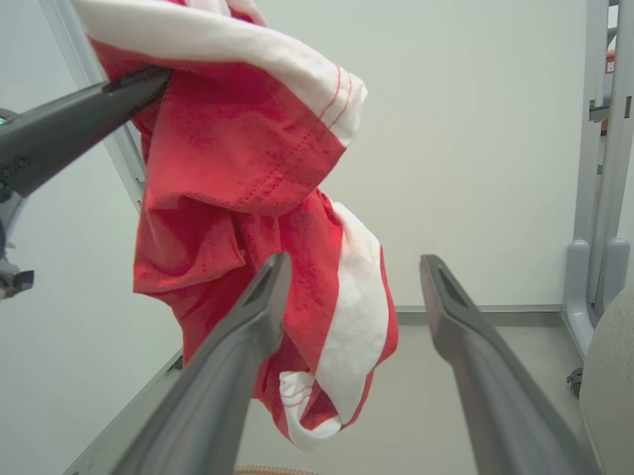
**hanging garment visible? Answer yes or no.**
Yes.

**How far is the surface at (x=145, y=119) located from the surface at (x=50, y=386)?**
26.6 inches.

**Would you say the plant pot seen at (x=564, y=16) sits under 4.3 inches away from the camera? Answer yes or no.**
Not in frame.

